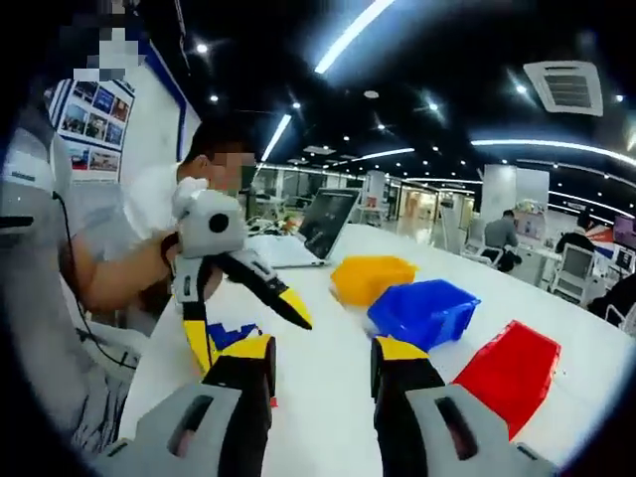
Say how far point x=477, y=234 is from point x=398, y=94. I need it in meters. Format: JSON
Answer:
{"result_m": 2.30}
Say how far point x=354, y=93 is from point x=328, y=109. I need it in meters. Format: JSON
Answer:
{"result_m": 0.79}
Say how far point x=297, y=91 is from point x=207, y=79. I need it in meters. Format: JSON
Answer:
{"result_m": 1.56}
How far away from the viewer does point x=477, y=234 sit, in meters? Format: JSON
Answer:
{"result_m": 2.22}
Which of the two, point x=328, y=109 or point x=207, y=79, is further from the camera? Format: JSON
Answer:
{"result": "point x=328, y=109"}
Say the depth of point x=297, y=91. I need it in meters. Format: JSON
Answer:
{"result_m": 2.85}
Quick one: depth of point x=156, y=164, in meters? Format: JSON
Answer:
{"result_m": 2.08}
